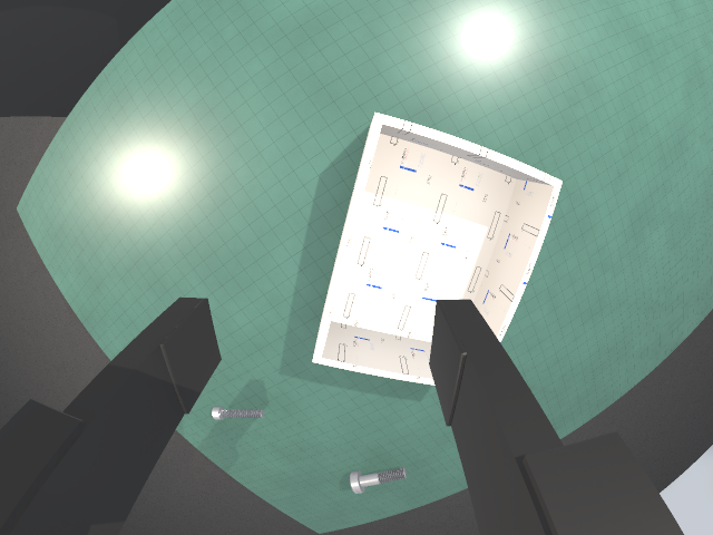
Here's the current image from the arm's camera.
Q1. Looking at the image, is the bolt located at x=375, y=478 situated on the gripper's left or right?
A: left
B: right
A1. B

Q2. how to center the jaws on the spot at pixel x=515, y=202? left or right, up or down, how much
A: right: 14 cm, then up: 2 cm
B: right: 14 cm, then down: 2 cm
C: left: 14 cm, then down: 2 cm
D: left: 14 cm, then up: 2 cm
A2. A

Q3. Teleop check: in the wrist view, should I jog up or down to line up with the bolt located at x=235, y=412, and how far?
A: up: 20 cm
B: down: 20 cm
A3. B

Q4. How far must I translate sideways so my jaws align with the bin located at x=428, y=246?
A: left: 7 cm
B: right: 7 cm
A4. B

